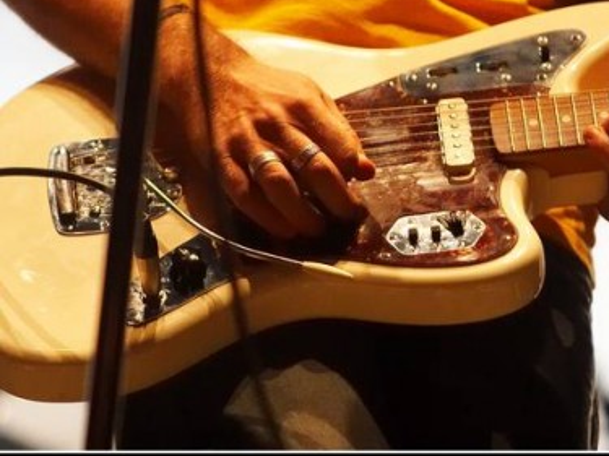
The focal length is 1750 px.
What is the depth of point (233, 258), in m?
1.247
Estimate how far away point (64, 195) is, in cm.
128.7
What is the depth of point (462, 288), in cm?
122.8
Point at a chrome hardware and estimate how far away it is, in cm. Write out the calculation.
Position in the image: (497, 65)
Edges: (405, 88), (585, 39)
Span in the image = √((585 - 405)² + (88 - 39)²) = 187 px
Real span ≈ 14.7 cm
Depth = focal length · real span / span in the image = 1750 · 14.7 / 187 = 137.6 cm
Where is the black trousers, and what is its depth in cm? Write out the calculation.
Position in the image: (393, 385)
Edges: (124, 417), (591, 359)
Span in the image = √((591 - 124)² + (417 - 359)²) = 471 px
Real span ≈ 34.6 cm
Depth = focal length · real span / span in the image = 1750 · 34.6 / 471 = 128.6 cm
